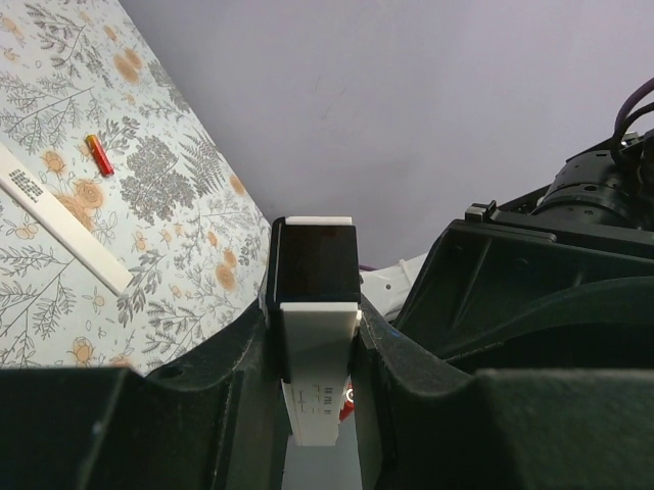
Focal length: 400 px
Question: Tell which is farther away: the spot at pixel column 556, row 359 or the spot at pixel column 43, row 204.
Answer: The spot at pixel column 43, row 204.

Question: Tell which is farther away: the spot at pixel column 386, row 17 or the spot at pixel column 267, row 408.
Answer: The spot at pixel column 386, row 17.

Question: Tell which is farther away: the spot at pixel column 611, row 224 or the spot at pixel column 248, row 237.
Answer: The spot at pixel column 248, row 237.

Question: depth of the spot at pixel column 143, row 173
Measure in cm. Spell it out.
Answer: Forty-seven centimetres.

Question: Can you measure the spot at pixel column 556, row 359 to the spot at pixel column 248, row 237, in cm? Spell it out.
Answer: Fifty-two centimetres.

